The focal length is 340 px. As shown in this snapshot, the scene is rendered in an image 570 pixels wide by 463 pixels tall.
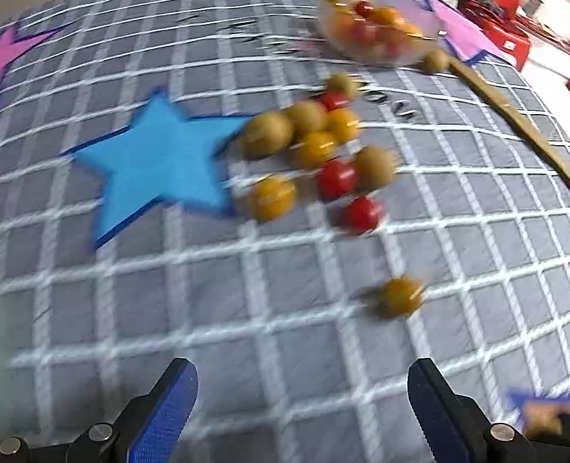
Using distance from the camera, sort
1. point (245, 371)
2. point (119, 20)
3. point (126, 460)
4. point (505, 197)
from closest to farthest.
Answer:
point (126, 460)
point (245, 371)
point (505, 197)
point (119, 20)

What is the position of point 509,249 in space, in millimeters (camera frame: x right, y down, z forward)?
(156, 9, 202)

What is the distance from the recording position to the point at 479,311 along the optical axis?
0.176 metres

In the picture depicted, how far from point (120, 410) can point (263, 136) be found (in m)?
0.164

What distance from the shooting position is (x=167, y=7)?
1.048ft

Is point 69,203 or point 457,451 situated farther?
point 69,203

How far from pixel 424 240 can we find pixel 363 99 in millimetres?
128

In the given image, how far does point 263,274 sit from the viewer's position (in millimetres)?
173

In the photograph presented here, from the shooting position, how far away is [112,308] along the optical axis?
0.509 feet

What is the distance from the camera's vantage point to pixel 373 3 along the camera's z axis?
312 mm

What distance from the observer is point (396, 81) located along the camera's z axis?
0.915 ft

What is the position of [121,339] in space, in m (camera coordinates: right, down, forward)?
(-0.081, 0.050, 0.148)

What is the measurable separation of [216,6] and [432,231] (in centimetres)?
33.1

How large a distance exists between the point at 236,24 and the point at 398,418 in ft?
1.163

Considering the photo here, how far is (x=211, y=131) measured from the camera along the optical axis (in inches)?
8.65

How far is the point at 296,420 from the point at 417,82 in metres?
0.296

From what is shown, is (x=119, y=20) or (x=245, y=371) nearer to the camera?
(x=245, y=371)

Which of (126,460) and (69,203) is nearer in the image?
(126,460)

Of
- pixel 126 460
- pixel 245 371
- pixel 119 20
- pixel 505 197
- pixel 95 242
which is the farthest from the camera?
pixel 119 20

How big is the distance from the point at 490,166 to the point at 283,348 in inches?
8.60

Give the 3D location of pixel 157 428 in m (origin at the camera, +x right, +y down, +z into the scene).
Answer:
(-0.036, 0.053, 0.078)

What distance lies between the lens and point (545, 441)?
0.281 ft

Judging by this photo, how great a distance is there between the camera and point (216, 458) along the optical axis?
0.414ft
